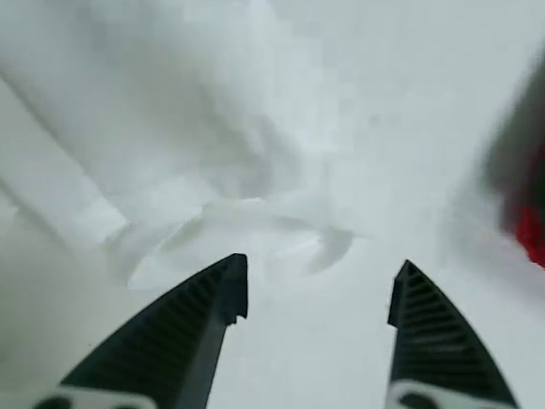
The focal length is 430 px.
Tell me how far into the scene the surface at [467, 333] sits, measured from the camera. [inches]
approximately 3.8 in
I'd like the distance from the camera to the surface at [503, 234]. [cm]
approximately 22.0 cm
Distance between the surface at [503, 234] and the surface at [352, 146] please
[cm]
approximately 9.0 cm
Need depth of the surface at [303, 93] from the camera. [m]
approximately 0.206 m
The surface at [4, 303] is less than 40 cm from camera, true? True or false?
true
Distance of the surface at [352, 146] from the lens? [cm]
approximately 21.0 cm
